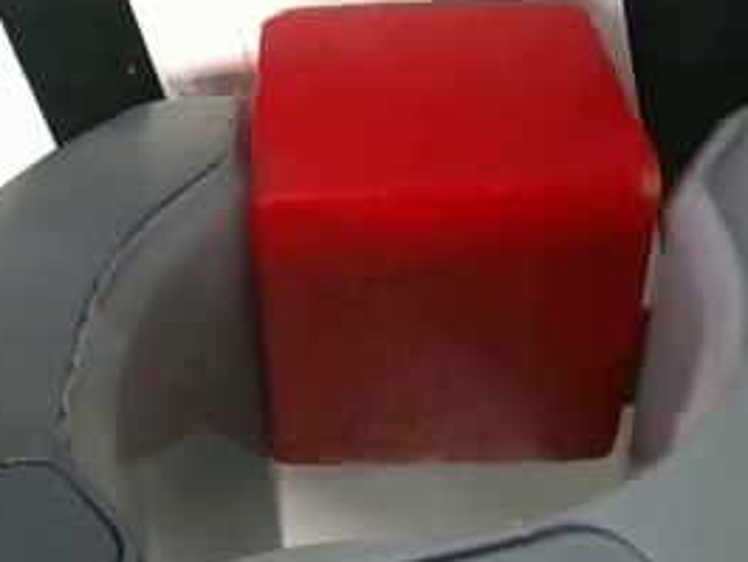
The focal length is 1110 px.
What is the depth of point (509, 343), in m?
0.11
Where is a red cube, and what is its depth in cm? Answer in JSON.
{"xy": [450, 224], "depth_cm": 10.7}
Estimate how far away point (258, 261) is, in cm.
11.2
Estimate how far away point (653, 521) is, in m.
0.06
